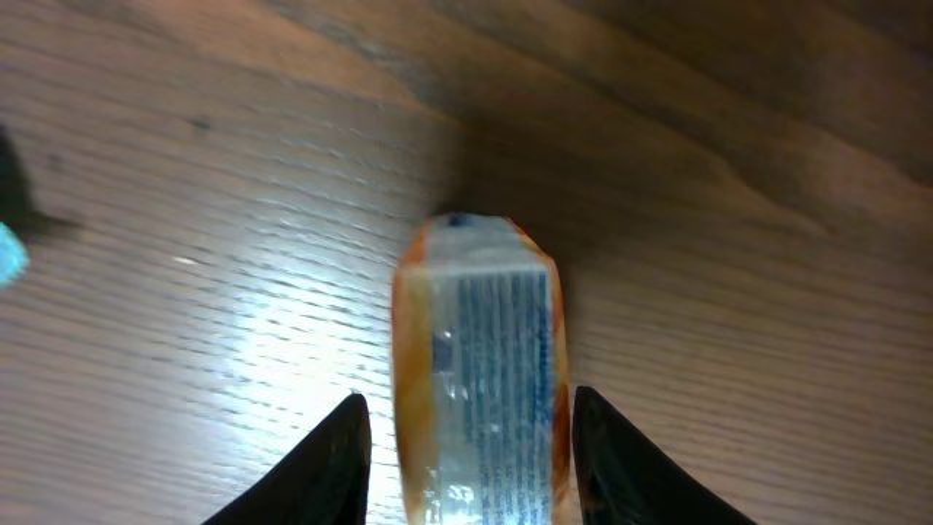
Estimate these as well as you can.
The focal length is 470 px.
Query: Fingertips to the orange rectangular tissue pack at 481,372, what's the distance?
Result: 2.4 cm
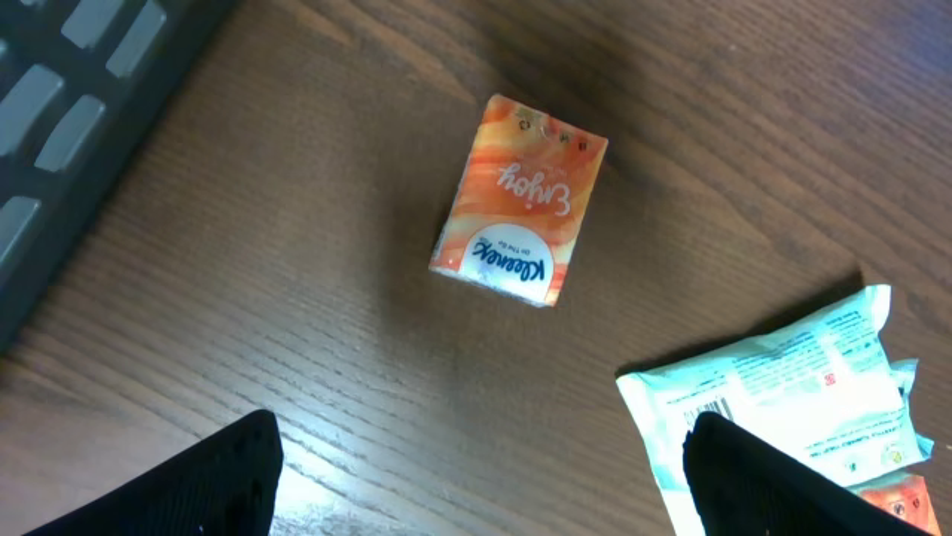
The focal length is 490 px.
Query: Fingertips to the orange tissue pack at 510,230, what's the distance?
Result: 10.8 cm
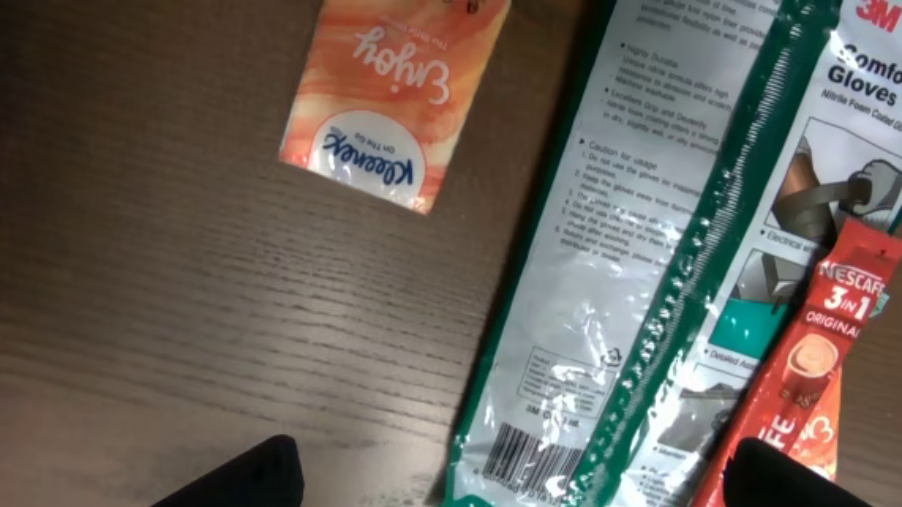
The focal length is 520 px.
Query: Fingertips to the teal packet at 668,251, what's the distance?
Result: 11.8 cm
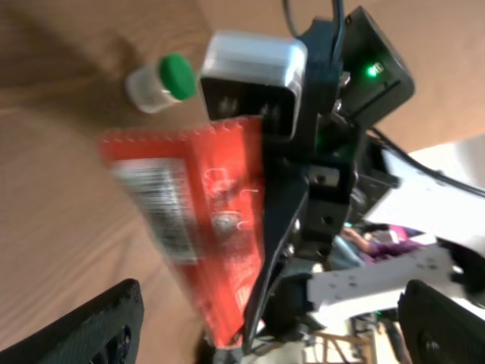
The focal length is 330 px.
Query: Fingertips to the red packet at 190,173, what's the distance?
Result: 4.3 cm
